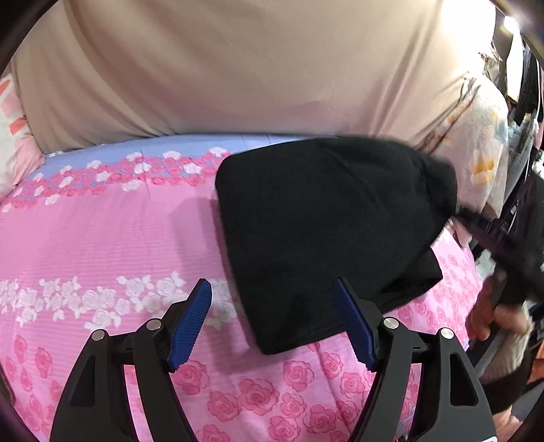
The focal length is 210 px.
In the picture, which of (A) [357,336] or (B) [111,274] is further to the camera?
(B) [111,274]

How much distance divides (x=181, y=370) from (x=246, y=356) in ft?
0.219

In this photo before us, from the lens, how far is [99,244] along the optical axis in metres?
0.213

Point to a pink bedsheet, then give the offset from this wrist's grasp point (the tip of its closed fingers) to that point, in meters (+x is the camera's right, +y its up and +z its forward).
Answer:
[101,238], offset (-0.236, 0.022, 0.089)

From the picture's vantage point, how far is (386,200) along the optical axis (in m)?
0.183

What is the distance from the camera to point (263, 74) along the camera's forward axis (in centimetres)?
32.8

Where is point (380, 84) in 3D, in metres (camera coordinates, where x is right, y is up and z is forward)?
(0.288, 0.387, 0.405)

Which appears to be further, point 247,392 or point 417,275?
point 417,275

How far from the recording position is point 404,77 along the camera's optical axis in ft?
1.238

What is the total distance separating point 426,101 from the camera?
438 mm

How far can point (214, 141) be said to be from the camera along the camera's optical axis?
1.484 ft

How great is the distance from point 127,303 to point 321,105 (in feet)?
1.765

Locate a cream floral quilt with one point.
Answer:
[476, 142]

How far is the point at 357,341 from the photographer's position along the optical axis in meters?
0.073

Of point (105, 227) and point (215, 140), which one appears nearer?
point (105, 227)

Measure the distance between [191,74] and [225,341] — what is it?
0.427m

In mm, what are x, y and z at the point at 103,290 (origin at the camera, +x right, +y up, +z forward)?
(-195, -71, 178)

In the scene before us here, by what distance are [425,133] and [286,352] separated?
790 mm

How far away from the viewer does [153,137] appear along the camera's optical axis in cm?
42.1
